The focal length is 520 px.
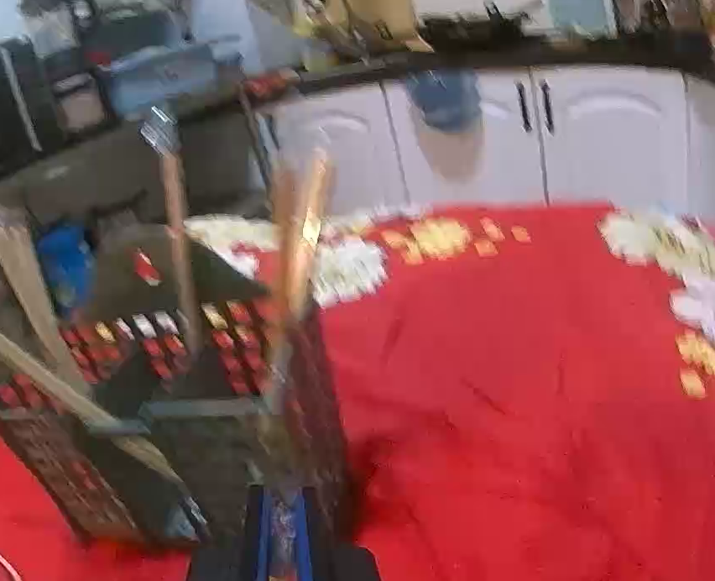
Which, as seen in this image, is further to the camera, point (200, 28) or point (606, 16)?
point (200, 28)

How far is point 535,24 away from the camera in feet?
5.06

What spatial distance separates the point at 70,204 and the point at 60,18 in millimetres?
579

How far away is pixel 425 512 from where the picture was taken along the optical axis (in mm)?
242

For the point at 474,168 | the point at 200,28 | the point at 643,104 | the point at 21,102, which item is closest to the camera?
the point at 21,102

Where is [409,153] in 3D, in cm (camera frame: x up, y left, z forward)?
(39.0, -15.2, 142.8)

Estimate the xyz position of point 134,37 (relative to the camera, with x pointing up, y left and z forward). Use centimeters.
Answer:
(79.8, 62.9, 132.9)

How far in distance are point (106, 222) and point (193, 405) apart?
3.607ft

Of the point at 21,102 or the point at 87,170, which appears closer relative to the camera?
the point at 21,102

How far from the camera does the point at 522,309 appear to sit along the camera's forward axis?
15.58 inches

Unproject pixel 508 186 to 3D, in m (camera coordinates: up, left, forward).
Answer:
(0.292, -0.416, 1.362)

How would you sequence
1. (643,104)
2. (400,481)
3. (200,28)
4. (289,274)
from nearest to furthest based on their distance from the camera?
(289,274) → (400,481) → (643,104) → (200,28)

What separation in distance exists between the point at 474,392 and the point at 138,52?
1489 mm

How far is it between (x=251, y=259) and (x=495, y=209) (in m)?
0.28

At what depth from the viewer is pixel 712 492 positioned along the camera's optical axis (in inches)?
8.08

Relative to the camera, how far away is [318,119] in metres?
1.48

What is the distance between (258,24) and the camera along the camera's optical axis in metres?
1.70

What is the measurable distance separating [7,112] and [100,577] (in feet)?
3.25

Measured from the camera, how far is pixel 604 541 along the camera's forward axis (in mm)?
202

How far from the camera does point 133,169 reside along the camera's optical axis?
1.56 m

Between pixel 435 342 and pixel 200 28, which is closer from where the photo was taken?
pixel 435 342

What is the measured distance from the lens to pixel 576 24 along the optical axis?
4.820 ft

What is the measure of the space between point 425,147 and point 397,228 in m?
0.92
